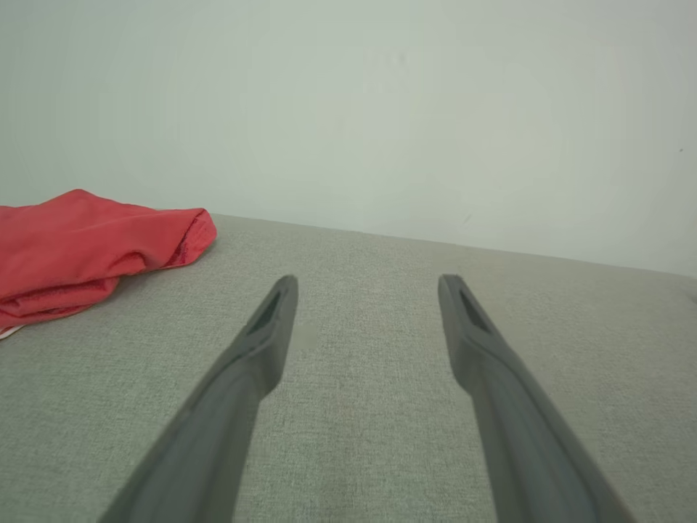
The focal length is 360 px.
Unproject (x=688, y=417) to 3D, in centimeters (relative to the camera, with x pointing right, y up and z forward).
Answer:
(27.7, -12.7, 25.4)

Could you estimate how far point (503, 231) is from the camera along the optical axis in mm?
700

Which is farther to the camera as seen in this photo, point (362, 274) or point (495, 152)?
point (495, 152)

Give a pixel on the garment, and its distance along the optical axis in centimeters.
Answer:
(58,250), 26.4 centimeters

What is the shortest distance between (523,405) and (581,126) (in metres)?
0.74

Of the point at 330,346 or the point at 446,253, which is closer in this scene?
the point at 330,346

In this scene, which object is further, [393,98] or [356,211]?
[356,211]

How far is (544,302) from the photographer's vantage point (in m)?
0.38

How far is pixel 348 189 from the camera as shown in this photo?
65.9cm

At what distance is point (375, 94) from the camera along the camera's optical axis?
594 millimetres

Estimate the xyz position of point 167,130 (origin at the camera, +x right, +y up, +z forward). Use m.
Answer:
(-0.305, 0.222, 0.605)

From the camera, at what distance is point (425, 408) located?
0.767 feet

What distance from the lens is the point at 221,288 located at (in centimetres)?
32.4

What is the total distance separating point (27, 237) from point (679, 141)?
984 millimetres

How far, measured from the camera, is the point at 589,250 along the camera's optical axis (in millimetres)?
721

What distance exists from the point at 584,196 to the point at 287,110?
1.942 feet

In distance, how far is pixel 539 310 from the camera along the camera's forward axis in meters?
0.36

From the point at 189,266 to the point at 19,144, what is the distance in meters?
0.52
